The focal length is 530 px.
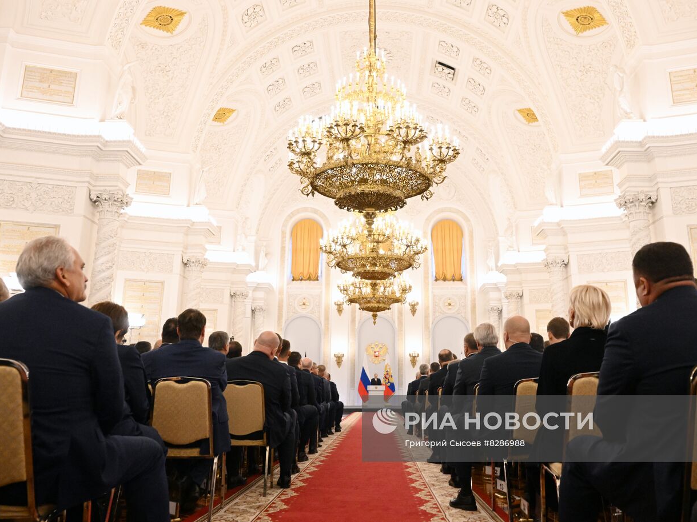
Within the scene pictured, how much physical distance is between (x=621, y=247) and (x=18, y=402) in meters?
11.6

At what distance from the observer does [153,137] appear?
1289 centimetres

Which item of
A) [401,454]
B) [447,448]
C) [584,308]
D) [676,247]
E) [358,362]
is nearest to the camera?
[676,247]

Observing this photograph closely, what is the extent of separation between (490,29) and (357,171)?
8.93m

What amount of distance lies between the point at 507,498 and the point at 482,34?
12.9 metres

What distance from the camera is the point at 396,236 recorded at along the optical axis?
1198 cm

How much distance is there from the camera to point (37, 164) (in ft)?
28.0

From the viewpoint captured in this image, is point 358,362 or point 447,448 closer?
point 447,448

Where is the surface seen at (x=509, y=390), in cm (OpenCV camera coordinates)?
(118, 95, 387)

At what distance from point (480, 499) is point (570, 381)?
8.29 feet

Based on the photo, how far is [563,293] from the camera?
40.1 feet

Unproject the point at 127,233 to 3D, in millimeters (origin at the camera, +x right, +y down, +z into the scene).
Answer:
(-4934, -621, 12067)

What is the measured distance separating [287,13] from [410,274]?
1177 centimetres

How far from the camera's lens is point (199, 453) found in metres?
3.64

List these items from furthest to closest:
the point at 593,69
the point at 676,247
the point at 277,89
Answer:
the point at 277,89
the point at 593,69
the point at 676,247

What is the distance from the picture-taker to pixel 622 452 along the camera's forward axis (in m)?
1.89

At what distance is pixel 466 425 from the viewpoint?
15.3ft

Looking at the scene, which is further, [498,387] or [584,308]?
[498,387]

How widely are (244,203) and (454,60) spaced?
26.5ft

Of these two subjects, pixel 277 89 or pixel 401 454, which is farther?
pixel 277 89

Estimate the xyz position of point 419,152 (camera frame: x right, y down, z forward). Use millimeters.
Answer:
(937, -1430, 7017)

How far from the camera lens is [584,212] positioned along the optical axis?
1192 cm

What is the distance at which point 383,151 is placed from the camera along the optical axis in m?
6.89
